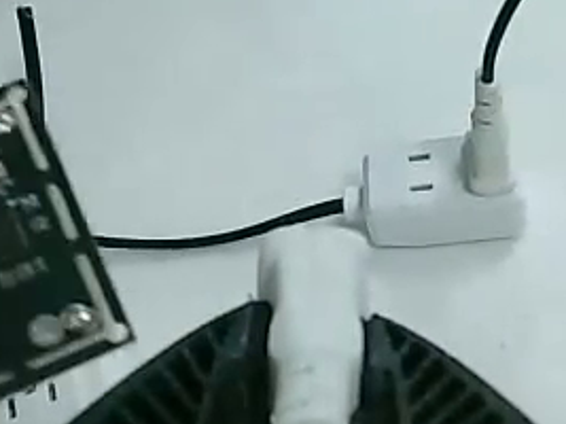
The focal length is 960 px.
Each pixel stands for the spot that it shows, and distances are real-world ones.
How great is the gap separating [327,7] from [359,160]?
7.9cm

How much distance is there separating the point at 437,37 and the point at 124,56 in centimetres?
12.4

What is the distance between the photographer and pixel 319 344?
0.127 metres

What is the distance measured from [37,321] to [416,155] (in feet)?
0.580

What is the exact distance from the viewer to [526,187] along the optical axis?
0.988 feet

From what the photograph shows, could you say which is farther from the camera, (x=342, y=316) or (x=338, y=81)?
(x=338, y=81)

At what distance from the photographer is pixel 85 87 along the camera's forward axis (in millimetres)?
378

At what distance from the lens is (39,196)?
5.49 inches

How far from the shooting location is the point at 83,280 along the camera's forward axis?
0.139m

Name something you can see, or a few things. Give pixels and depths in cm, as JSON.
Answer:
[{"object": "white plastic plug", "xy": [310, 283], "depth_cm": 13.6}, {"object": "corded plug", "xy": [488, 157], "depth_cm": 27.2}]

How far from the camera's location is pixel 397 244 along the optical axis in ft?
0.971

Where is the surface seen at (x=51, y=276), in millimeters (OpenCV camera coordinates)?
(-33, 9, 139)

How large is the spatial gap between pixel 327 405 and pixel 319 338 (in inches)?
0.45

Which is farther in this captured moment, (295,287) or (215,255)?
(215,255)

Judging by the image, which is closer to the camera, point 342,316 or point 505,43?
point 342,316

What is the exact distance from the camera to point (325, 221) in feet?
1.016

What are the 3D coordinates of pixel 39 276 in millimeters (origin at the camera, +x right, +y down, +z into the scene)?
(-35, 9, 139)

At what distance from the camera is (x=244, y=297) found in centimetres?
30.2
